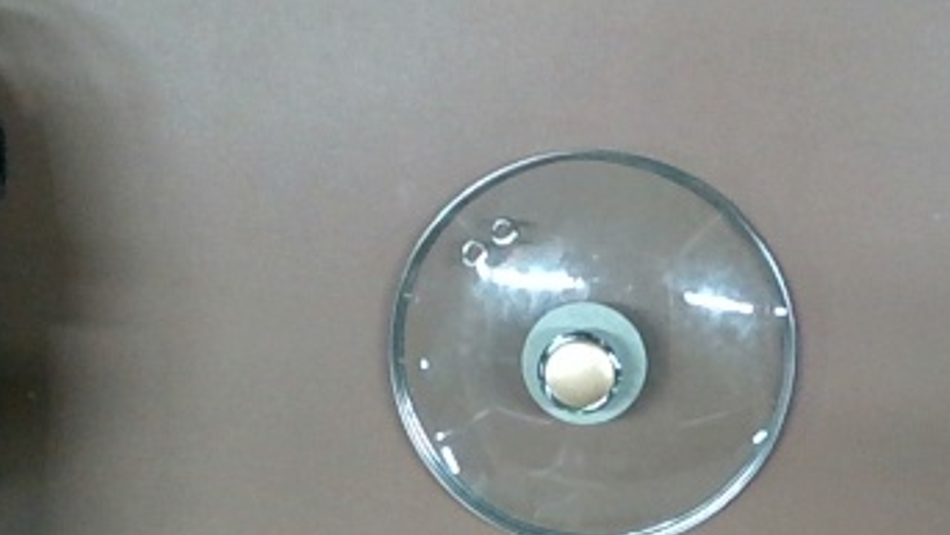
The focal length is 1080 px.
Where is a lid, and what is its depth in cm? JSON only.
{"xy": [591, 325], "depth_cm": 59.5}
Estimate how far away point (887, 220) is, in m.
0.623
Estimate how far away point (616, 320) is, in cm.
60.1
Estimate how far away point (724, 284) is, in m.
0.630
